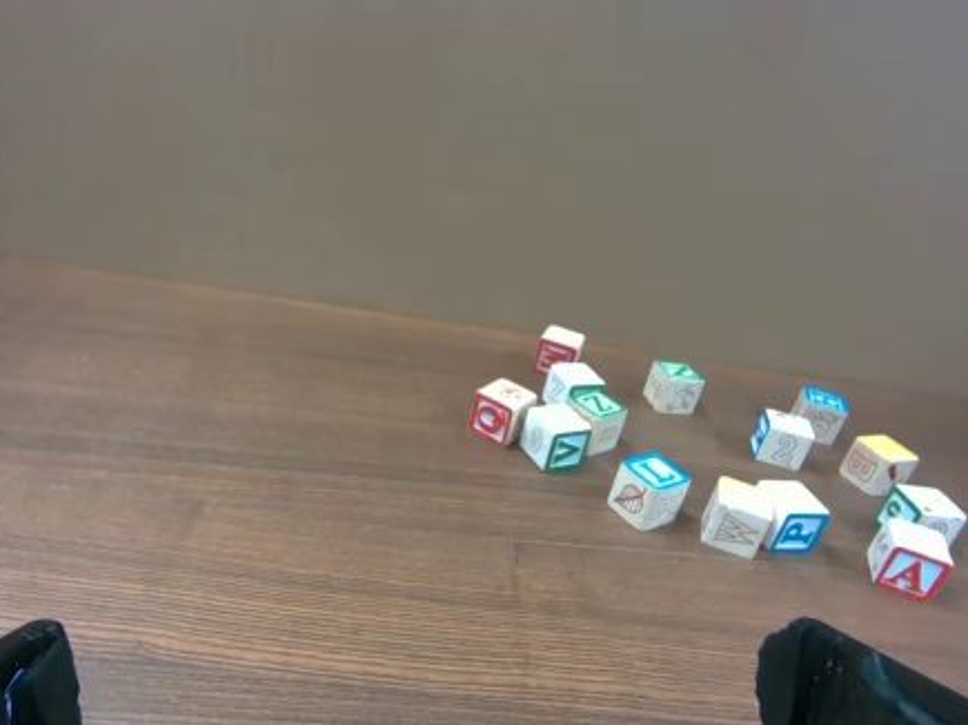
Q1. Moving a pointer rightward across the image, is the numeral cube @ (655, 481) reached after the blue-edged cube @ (802, 514)?
A1. no

Q2. Does dragging the blue-edged cube @ (802, 514) rightward take it away from the middle of the image?
A2. yes

Q3. Which half, bottom or top, does the numeral cube @ (655, 481) occupy after the frame is given a three-quarter turn clockwise?
A3. top

